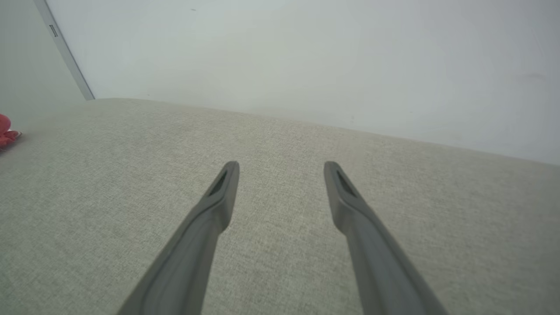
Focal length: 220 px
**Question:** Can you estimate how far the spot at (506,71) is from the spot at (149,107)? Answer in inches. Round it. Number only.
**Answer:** 25

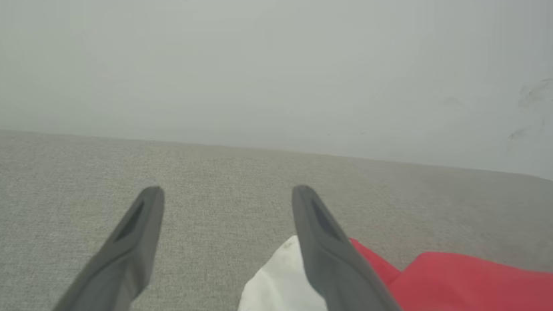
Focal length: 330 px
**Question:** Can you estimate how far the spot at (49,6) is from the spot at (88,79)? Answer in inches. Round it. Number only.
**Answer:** 4

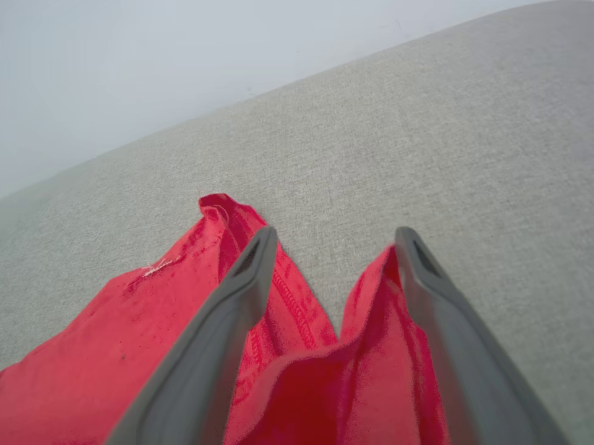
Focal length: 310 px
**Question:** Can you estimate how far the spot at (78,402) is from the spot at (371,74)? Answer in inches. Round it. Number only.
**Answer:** 14

